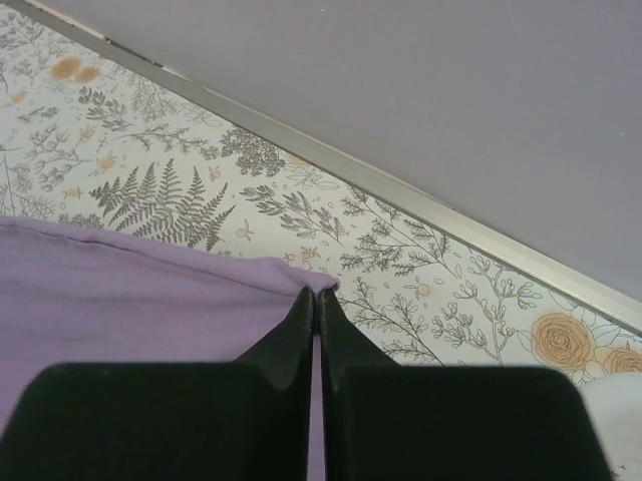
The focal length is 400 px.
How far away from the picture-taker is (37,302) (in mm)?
334

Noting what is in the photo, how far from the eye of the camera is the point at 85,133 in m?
0.431

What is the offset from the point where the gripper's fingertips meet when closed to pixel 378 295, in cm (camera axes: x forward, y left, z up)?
(15.0, -4.5, -1.9)

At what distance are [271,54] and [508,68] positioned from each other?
20.3 centimetres

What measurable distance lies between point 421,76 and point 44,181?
1.276 ft

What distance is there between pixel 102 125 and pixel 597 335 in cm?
50.0

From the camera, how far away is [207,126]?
407mm

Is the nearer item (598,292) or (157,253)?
(598,292)

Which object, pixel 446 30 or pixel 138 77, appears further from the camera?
pixel 138 77

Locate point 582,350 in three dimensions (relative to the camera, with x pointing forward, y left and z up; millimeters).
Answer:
(260, -174, -70)

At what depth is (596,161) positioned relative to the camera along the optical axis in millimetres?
224

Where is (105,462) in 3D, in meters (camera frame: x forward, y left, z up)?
(0.029, 0.016, -0.016)

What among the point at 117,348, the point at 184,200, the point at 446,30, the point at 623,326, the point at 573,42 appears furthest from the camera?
the point at 184,200

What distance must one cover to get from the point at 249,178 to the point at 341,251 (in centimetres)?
11.7

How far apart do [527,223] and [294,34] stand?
230 millimetres

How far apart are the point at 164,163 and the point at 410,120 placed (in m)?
0.246

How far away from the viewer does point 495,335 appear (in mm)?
273

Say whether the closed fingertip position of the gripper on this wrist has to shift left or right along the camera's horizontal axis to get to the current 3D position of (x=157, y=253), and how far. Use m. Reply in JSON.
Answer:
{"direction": "left", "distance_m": 0.138}

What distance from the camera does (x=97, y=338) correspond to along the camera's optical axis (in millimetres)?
320

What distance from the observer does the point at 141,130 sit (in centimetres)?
42.0

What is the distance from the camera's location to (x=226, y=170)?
377 mm

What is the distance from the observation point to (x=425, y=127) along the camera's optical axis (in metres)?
0.290

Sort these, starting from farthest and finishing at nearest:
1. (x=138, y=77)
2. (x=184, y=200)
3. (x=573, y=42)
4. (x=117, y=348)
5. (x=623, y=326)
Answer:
(x=138, y=77), (x=184, y=200), (x=117, y=348), (x=623, y=326), (x=573, y=42)

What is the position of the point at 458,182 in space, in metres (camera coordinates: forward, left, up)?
(0.315, -0.110, 0.050)

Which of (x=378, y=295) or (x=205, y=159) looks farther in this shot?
(x=205, y=159)

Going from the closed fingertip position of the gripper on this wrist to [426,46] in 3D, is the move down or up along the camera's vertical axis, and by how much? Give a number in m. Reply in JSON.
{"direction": "up", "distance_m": 0.139}

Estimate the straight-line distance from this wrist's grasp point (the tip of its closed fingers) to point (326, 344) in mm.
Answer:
59
